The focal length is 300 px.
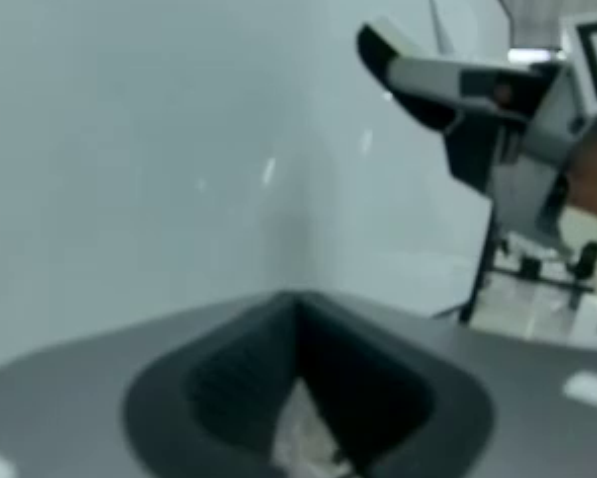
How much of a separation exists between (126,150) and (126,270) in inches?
4.17

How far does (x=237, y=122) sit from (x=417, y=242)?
1.342ft

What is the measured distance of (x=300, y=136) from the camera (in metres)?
0.33

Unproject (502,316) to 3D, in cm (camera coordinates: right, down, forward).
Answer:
(301.8, 132.7, 428.0)

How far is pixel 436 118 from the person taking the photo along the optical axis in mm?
214

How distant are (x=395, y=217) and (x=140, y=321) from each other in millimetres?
381

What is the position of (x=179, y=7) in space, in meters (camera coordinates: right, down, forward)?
(-0.109, -0.197, 0.204)

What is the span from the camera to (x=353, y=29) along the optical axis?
0.33 meters

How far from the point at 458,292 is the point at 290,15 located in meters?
0.77

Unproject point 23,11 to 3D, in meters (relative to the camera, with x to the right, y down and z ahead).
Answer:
(-0.214, -0.153, 0.138)

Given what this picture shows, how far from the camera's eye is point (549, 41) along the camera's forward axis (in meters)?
2.09

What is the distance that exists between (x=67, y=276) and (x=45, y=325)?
52 mm

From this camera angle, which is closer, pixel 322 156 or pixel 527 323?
pixel 322 156

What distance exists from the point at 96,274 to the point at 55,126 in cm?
12.8

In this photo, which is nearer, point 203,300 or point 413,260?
point 203,300

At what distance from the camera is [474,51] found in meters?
0.54

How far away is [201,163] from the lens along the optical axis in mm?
268

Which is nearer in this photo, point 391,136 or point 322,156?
point 322,156

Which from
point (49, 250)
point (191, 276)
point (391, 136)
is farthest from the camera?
point (391, 136)

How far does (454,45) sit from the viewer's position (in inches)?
18.33

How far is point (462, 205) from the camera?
2.154ft

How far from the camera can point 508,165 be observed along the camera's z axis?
178 mm

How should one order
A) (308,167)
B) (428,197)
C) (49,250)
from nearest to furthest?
1. (49,250)
2. (308,167)
3. (428,197)
